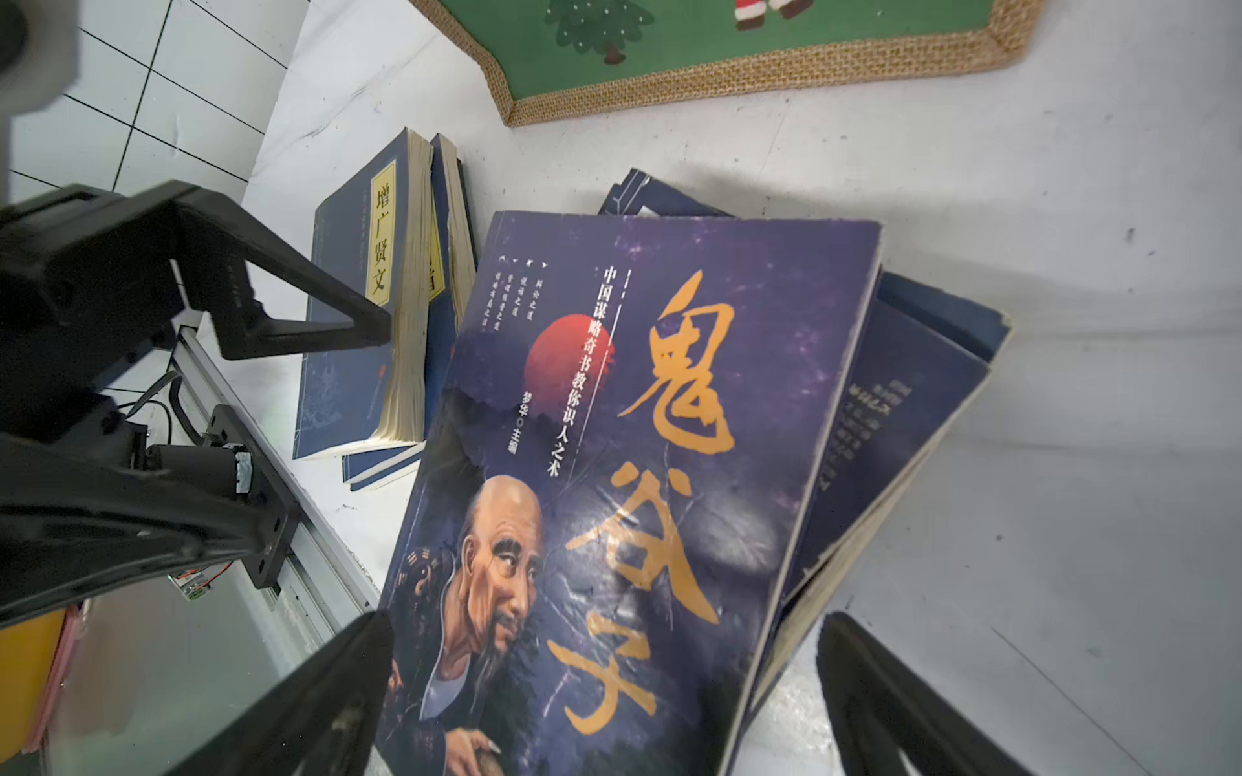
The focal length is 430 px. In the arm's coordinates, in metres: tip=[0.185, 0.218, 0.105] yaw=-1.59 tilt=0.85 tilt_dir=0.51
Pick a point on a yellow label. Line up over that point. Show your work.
Yellow label: at (381, 240)
Spot straight below the gripper: (655, 610)
Error right in the image ≈ -0.193 m
Error up in the image ≈ 0.176 m
Image right, in the arm's axes = (cos(yaw), sin(yaw)) = (cos(-1.59), sin(-1.59)) = (-0.019, -1.000)
Image up, in the arm's axes = (-sin(yaw), cos(yaw)) = (1.000, -0.019)
Move = error right · image right + error up · image up = -0.193 · (-0.019, -1.000) + 0.176 · (1.000, -0.019) = (0.180, 0.190) m
New position = tip + move = (0.185, 0.218) + (0.180, 0.190) = (0.365, 0.408) m
Length of the move = √(0.180² + 0.190²) = 0.262 m
Lined up to begin with (within 0.02 m)? 0.262 ≥ 0.02, so no
